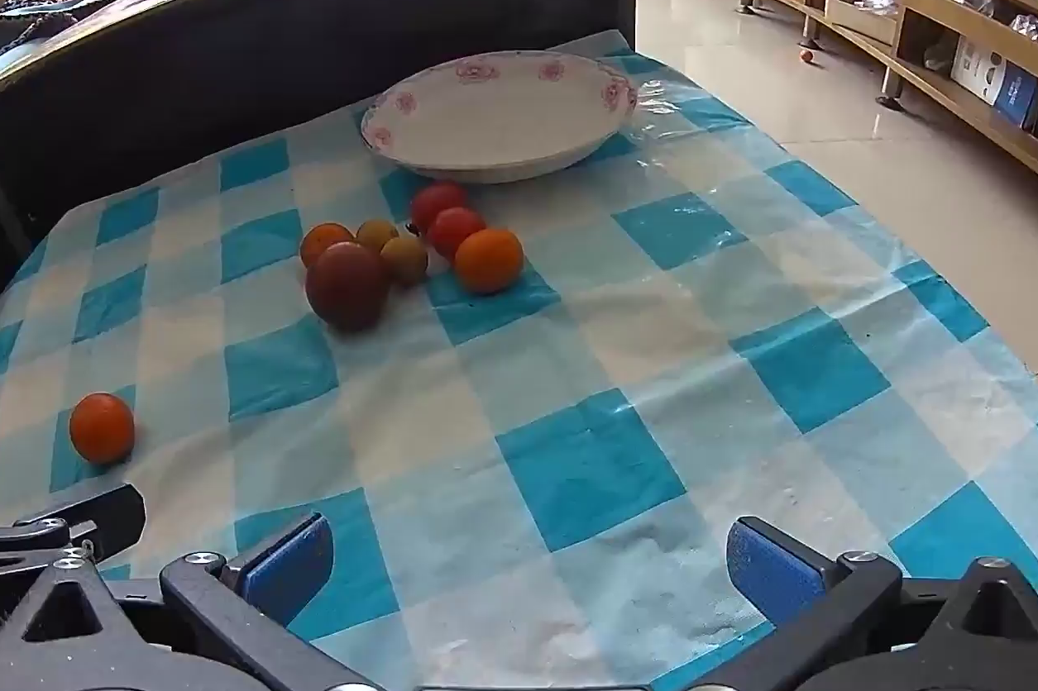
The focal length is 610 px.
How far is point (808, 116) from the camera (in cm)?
106.2
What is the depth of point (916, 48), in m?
0.99
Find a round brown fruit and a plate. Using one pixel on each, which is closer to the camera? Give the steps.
Round brown fruit: at (348, 283), depth ≈ 26.9 cm
Plate: at (509, 115), depth ≈ 40.7 cm
Comparison: 26.9 < 40.7
Closer to the camera: round brown fruit
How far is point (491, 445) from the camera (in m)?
0.24
